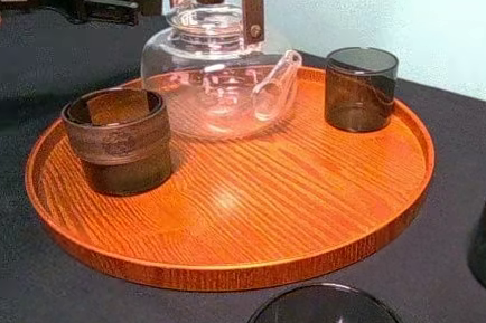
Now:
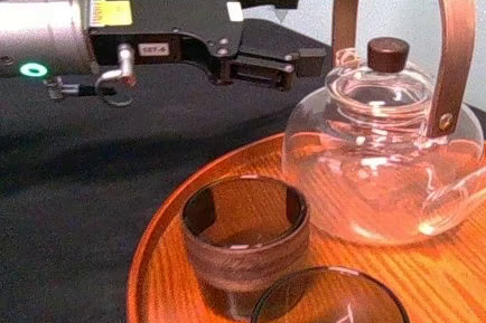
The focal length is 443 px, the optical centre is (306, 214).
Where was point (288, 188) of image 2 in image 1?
[148, 92]
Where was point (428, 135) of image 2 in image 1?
[245, 43]
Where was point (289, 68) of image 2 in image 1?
[134, 5]
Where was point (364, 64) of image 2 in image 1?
[194, 1]
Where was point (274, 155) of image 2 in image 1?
hidden
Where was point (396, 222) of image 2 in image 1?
[237, 116]
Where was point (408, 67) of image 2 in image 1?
[228, 3]
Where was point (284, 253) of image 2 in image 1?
[150, 129]
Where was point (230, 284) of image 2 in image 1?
[110, 159]
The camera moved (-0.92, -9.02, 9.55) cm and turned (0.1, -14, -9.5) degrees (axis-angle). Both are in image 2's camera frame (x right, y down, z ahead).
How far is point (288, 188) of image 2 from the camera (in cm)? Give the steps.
In image 1: (148, 92)
Lens distortion: small
With the camera's turn undone = (148, 92) rotated by (-0.1, 14, 9.5) degrees = (283, 84)
Parallax in y = 84 − 188 = -104 px
Pixels from centre = 84 − 214 = -130 px
Depth = (focal length × move down − pixels from centre × move ahead) / parallax = (443 × (-9.02) − (-130) × 9.55) / (-104) = (-3995.86 − (-1241.5)) / (-104) = -2754.36 / (-104) = 26.5 cm
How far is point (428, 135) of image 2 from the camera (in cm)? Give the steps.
In image 1: (245, 43)
Lens distortion: small
With the camera's turn undone = (245, 43) rotated by (-0.1, 14, 9.5) degrees = (383, 44)
Parallax in y = 44 − 135 = -91 px
Pixels from centre = 44 − 214 = -170 px
Depth = (focal length × move down − pixels from centre × move ahead) / parallax = (443 × (-9.02) − (-170) × 9.55) / (-91) = (-3995.86 − (-1623.5)) / (-91) = -2372.36 / (-91) = 26.1 cm
